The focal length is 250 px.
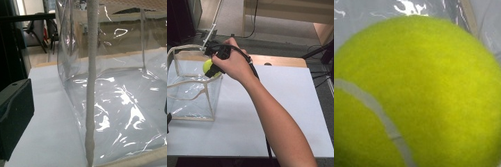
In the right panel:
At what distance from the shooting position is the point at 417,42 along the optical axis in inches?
3.06

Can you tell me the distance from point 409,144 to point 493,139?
0.088 ft

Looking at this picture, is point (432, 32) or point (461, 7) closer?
point (432, 32)

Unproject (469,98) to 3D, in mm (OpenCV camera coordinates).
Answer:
(15, 4, 74)

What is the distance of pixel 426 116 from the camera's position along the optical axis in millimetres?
69

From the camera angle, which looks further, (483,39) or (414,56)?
(483,39)

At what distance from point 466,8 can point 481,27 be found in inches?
1.29

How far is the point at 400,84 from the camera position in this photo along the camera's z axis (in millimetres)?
71

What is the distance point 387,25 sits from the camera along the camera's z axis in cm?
8.5

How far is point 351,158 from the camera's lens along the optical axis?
7.3cm

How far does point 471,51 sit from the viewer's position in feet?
0.272

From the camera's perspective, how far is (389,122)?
6.9 centimetres

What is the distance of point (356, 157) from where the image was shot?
72 mm

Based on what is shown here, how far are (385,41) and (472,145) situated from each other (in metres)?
0.041

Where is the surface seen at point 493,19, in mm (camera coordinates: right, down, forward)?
(100, -84, 345)

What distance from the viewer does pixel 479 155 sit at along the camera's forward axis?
7.4cm

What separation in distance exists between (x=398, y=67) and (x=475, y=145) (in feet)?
0.104

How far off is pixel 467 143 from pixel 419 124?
0.049ft

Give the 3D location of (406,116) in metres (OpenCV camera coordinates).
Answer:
(-0.003, 0.009, 0.069)

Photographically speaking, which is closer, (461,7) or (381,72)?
(381,72)

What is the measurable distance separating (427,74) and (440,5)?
0.951ft
